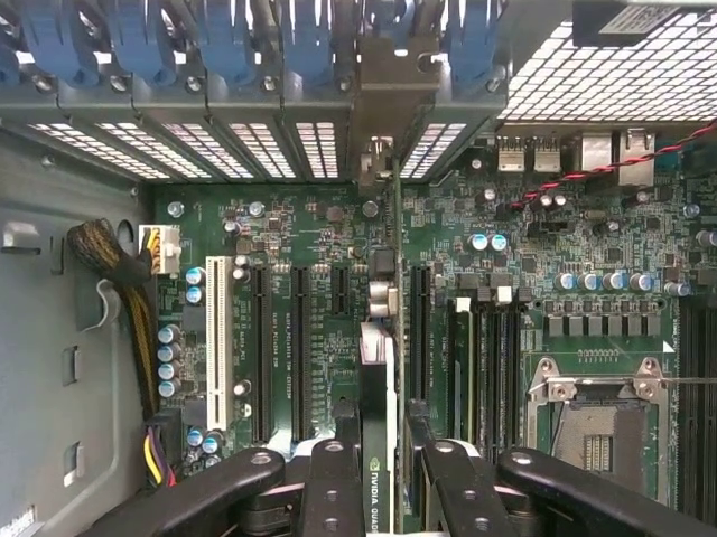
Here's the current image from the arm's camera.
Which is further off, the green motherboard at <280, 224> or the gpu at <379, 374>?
green motherboard
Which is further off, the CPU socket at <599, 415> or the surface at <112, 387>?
CPU socket at <599, 415>
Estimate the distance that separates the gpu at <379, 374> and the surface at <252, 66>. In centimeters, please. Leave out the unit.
9.5
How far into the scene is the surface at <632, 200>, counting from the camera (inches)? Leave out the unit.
8.8
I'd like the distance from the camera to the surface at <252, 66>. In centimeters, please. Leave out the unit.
11.2
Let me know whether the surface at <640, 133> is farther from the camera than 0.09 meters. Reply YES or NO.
YES
